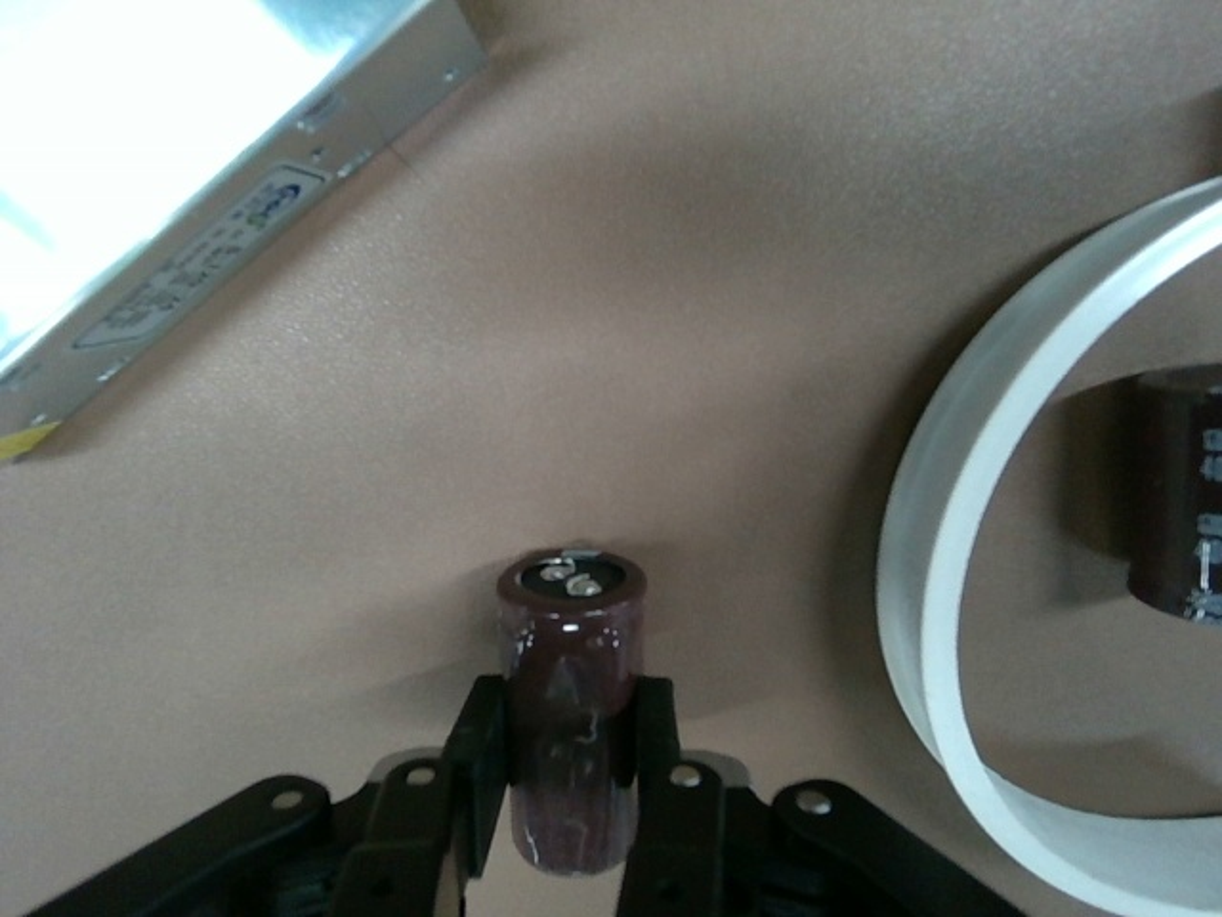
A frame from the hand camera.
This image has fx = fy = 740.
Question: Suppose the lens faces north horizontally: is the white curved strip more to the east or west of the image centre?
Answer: East.

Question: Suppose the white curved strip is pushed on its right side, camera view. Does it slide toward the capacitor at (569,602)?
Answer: Yes.

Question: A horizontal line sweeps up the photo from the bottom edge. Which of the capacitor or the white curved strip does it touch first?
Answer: The white curved strip.

